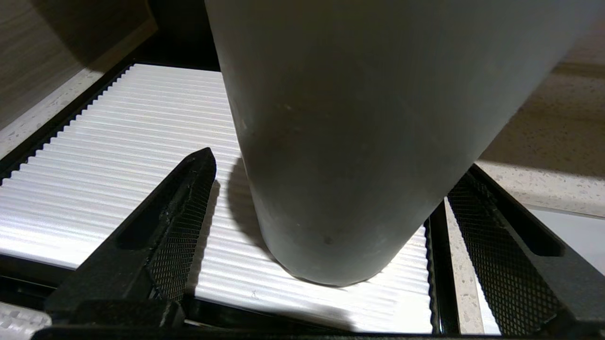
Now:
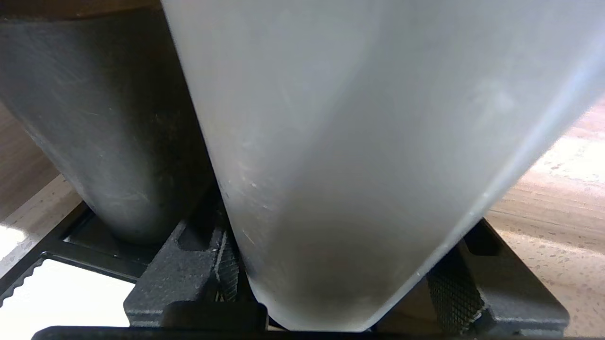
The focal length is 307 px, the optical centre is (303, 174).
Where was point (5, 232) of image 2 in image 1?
[88, 74]
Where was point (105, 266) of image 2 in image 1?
[174, 65]
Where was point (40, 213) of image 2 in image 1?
[108, 64]
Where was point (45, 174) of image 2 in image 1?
[106, 38]
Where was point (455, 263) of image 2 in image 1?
on the gripper
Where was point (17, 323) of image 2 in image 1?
[127, 88]
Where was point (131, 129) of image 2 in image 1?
out of view
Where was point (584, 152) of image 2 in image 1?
out of view
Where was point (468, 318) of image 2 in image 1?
on the gripper
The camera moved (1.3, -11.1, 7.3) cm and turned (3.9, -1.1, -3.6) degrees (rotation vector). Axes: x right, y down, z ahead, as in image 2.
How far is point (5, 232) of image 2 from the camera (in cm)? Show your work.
In image 1: (88, 74)
Lens distortion: small
Corrected for the turn = (88, 74) rotated by (-3.9, 1.1, 3.6) degrees = (107, 85)
Disparity in y = 85 - 232 = -147 px
Pixels from centre = 85 - 174 = -89 px
Depth = (focal length × move down - pixels from centre × move ahead) / disparity = (307 × (-11.1) - (-89) × 7.3) / (-147) = (-3407.7 - (-649.7)) / (-147) = -2758 / (-147) = 18.8 cm
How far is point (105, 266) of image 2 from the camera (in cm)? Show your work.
In image 1: (174, 65)
Lens distortion: small
Corrected for the turn = (174, 65) rotated by (-3.9, 1.1, 3.6) degrees = (190, 81)
Disparity in y = 81 - 266 = -185 px
Pixels from centre = 81 - 174 = -93 px
Depth = (focal length × move down - pixels from centre × move ahead) / disparity = (307 × (-11.1) - (-93) × 7.3) / (-185) = (-3407.7 - (-678.9)) / (-185) = -2728.8 / (-185) = 14.8 cm
